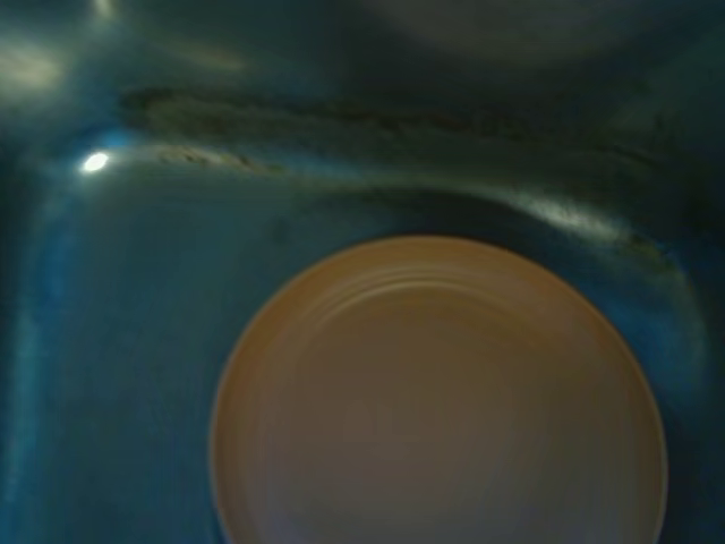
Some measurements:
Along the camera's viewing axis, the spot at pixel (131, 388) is 33.7 centimeters out.
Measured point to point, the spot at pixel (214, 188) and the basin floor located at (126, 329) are 8.3 centimeters apart.
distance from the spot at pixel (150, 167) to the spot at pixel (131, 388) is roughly 11.1 centimeters
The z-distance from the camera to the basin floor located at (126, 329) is 34.1 centimeters.
